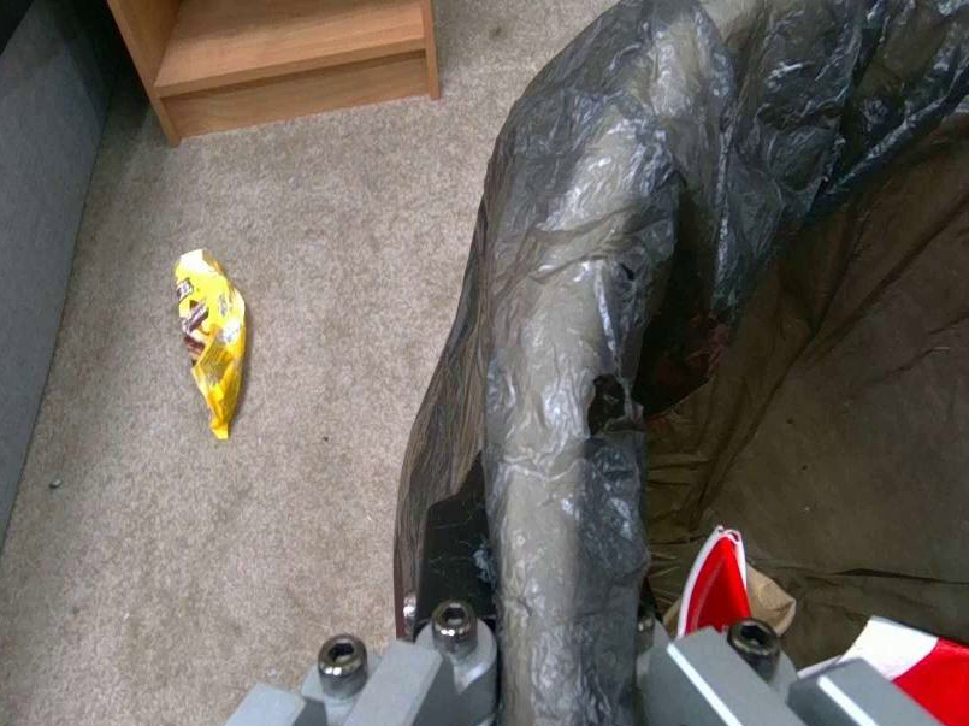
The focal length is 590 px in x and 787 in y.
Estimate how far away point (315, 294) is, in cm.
68.5
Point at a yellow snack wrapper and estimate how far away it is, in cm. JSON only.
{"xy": [211, 337], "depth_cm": 63.7}
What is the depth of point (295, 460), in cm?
58.7
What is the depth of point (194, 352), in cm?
64.4
